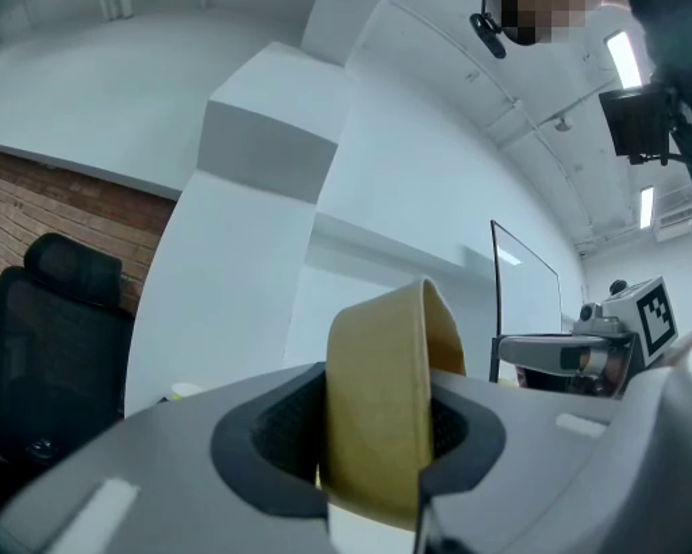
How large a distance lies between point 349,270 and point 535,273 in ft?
3.978

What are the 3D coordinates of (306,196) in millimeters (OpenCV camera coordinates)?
(-128, -253, 609)

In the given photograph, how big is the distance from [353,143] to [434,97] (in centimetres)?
126.0

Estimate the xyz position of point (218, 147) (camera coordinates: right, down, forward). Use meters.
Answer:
(-0.378, -0.370, 0.477)

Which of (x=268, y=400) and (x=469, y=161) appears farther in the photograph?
(x=469, y=161)

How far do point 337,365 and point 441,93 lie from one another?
225.5cm

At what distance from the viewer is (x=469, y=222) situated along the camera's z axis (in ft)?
3.377

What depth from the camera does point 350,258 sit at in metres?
0.837

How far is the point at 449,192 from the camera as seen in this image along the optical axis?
3.300 feet

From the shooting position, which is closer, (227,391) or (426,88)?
(227,391)

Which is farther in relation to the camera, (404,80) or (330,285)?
(404,80)

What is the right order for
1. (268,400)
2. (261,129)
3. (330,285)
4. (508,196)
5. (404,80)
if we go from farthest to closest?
(508,196), (404,80), (330,285), (261,129), (268,400)

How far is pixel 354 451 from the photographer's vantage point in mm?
76

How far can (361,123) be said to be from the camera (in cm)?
84.5

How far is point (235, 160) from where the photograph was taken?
507 mm

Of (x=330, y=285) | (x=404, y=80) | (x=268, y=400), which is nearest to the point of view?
(x=268, y=400)

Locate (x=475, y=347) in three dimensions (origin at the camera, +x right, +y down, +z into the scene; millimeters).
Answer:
(740, 422, 1032)

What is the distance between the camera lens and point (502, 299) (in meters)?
0.782

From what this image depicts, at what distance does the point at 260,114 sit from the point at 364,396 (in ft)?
2.161

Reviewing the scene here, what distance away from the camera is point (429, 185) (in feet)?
3.082

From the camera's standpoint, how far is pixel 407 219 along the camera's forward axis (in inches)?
32.47

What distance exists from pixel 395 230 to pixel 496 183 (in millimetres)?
1337

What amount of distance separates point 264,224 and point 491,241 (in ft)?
4.178
